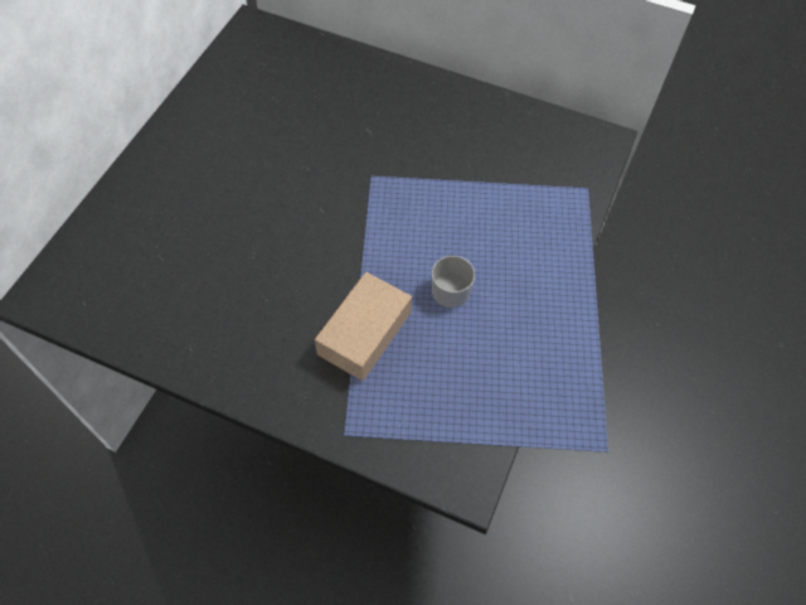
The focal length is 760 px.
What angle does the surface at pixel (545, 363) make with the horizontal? Around 0 degrees
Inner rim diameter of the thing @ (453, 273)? Around 61 mm
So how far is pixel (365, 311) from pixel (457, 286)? Around 160 mm
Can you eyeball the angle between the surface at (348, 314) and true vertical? Around 90 degrees
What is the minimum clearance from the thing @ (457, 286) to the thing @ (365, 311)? Around 40 mm
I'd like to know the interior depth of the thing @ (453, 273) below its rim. Around 46 mm
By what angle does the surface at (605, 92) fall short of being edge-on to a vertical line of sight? Around 0 degrees
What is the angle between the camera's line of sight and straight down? Around 30 degrees
